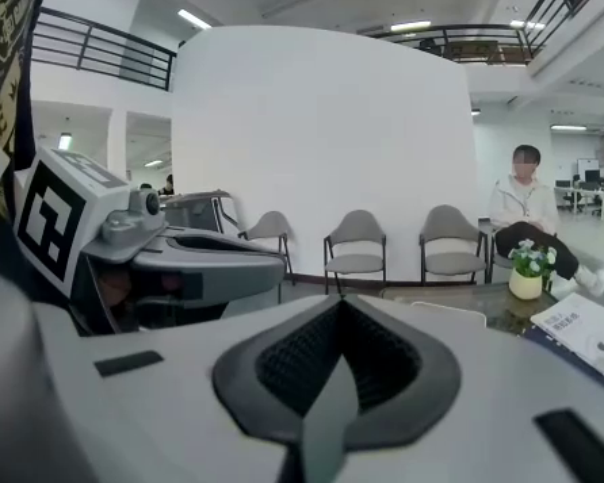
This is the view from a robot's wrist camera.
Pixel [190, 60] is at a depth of 234.3 cm.
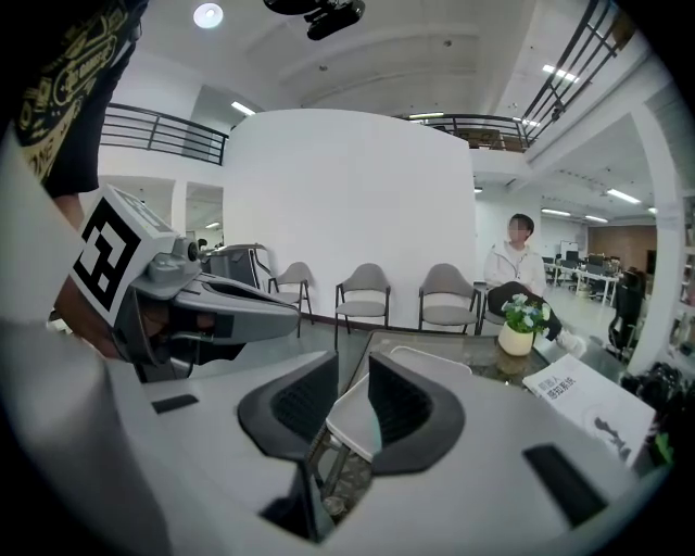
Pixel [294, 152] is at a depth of 184.4 cm.
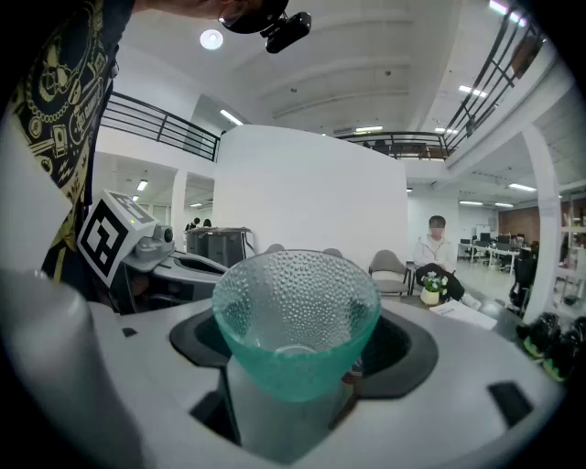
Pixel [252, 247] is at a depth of 233.2 cm.
